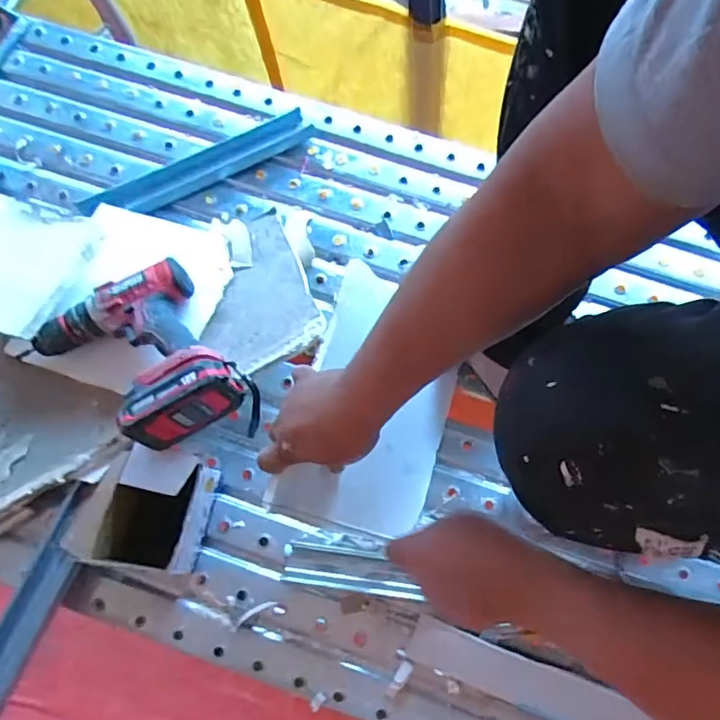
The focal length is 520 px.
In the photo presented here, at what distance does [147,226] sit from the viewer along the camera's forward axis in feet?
2.523

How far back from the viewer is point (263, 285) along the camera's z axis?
733mm

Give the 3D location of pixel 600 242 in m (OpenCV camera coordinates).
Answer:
(0.136, -0.065, 0.280)

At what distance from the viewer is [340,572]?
62.6 centimetres

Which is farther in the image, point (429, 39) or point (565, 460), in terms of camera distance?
point (429, 39)

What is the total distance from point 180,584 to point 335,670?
0.219 meters

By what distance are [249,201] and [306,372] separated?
1.432 feet

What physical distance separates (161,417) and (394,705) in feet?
1.380

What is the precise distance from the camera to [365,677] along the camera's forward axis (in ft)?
1.966

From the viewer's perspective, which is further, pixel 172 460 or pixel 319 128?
pixel 319 128

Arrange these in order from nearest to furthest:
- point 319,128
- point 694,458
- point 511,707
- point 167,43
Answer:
point 694,458
point 511,707
point 319,128
point 167,43

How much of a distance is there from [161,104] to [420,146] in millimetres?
425

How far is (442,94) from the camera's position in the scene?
1.458m

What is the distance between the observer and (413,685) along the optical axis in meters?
0.586

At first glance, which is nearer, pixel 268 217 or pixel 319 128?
pixel 268 217

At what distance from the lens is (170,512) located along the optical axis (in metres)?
0.662

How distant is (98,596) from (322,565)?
0.270 meters

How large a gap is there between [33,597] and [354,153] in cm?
73.2

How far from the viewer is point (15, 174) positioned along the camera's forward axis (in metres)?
0.912

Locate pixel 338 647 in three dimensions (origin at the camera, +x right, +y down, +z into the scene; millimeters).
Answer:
(-22, 350, 617)

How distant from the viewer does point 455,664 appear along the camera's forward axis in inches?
22.39

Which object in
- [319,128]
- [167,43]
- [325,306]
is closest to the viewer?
[325,306]

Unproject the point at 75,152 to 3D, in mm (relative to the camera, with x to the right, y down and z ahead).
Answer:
(-419, -308, 906)
